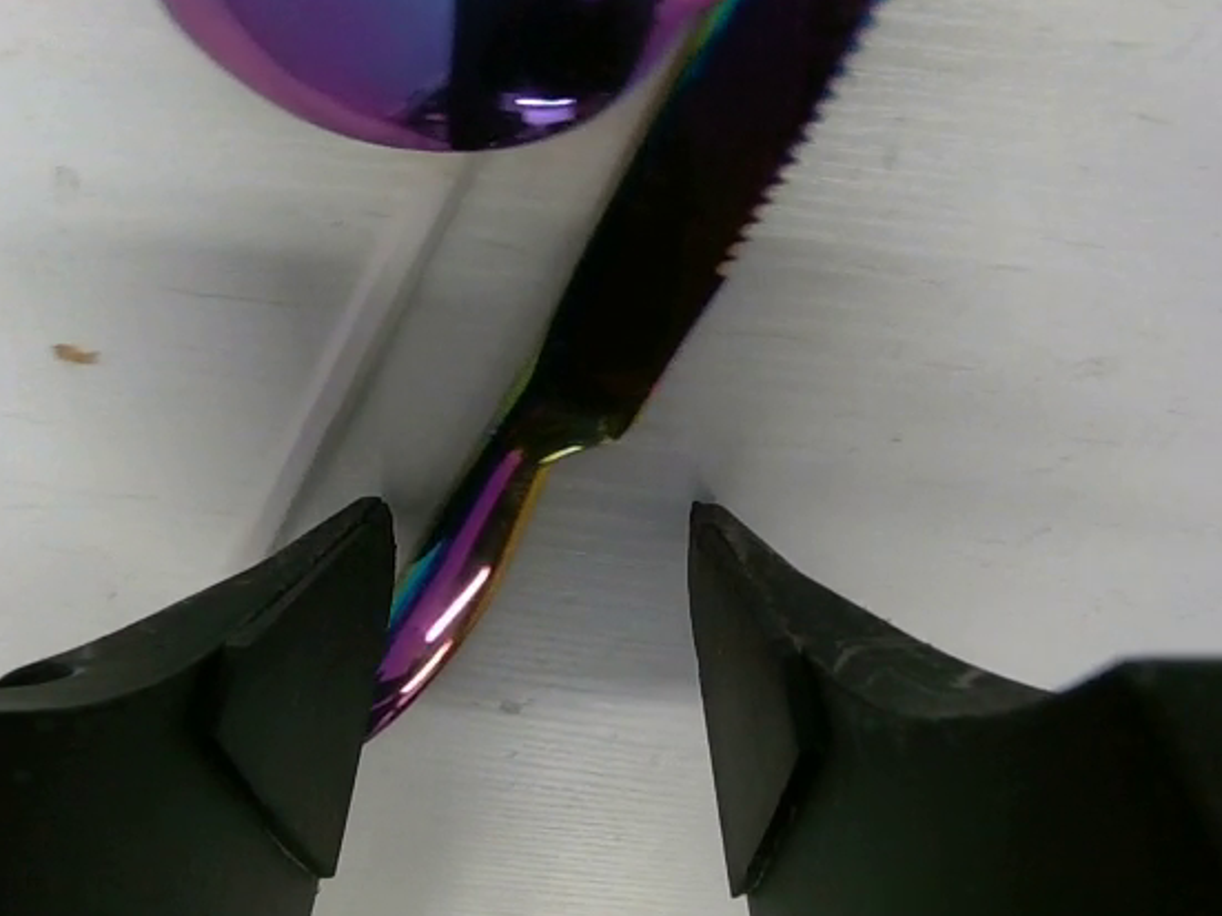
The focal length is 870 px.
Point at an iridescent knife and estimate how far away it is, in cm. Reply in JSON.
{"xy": [715, 147], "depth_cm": 11.3}
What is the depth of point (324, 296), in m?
0.129
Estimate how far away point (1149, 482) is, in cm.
14.1
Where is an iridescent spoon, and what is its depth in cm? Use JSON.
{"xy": [404, 14], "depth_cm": 10.2}
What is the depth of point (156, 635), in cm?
8.8
